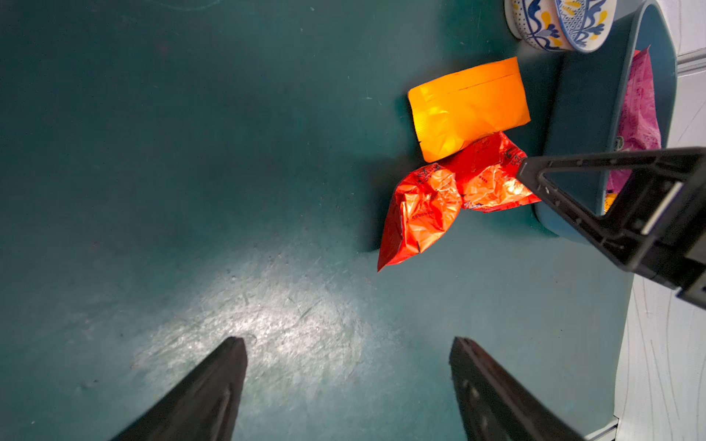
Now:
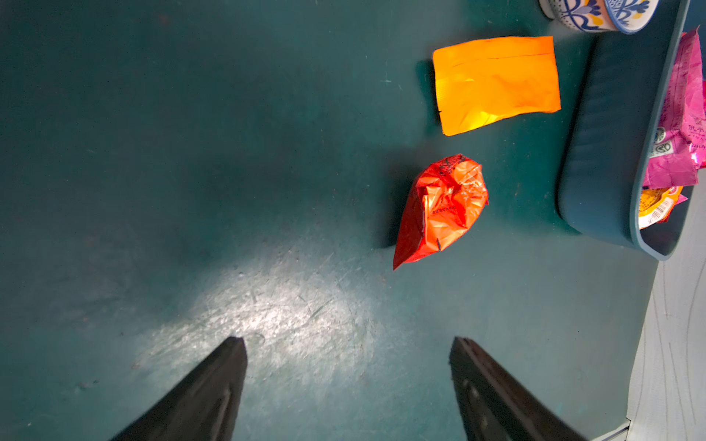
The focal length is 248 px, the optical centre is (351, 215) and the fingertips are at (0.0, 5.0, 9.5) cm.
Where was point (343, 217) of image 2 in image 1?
[329, 223]
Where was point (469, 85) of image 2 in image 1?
[443, 116]
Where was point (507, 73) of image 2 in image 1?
[478, 99]
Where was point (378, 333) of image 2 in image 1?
[365, 333]
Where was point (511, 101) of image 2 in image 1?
[483, 123]
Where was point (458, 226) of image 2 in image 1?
[436, 229]
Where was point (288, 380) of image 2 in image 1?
[279, 379]
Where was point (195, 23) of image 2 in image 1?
[192, 51]
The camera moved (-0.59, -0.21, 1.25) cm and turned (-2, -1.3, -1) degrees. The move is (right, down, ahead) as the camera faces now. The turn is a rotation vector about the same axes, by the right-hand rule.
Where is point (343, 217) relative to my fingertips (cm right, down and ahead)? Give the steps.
In image 1: (329, 223)
Lens distortion: small
With the camera's turn undone = (329, 223) rotated by (2, 1.3, 1) degrees = (335, 214)
Parallax in x = 335 - 343 = -8 px, too small to triangulate
Depth ≈ 15.9 cm
Right of the camera = (x - centre x) · depth / focal length = (343 - 351) · 15.9 / 248 = -0.5 cm
Down from the camera = (y - centre y) · depth / focal length = (217 - 215) · 15.9 / 248 = 0.1 cm
From the fingertips = (right, down, depth) - fingertips = (-0.5, 0.1, 15.9) - (0.0, 5.0, 9.5) = (-0.5, -4.9, 6.4) cm
Would closing now pinch that exact spot? no
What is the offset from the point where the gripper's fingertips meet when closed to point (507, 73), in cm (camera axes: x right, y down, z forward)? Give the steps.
In image 1: (478, 99)
Lens distortion: small
With the camera's turn undone = (478, 99) rotated by (2, 1.3, 1) degrees = (490, 89)
Parallax in x = 490 - 507 = -17 px
Pixels from centre = 490 - 351 = 139 px
Depth = (focal length · move right - pixels from centre · move ahead) / parallax = (248 · (-0.59) - 139 · 1.25) / (-17) = (-146.32 - 173.75) / (-17) = -320.07 / (-17) = 18.8 cm
Right of the camera ≈ 12.0 cm
Down from the camera ≈ -10.2 cm
From the fingertips = (right, down, depth) - fingertips = (12.0, -10.2, 18.8) - (0.0, 5.0, 9.5) = (12.0, -15.2, 9.3) cm
Would closing now pinch that exact spot? no
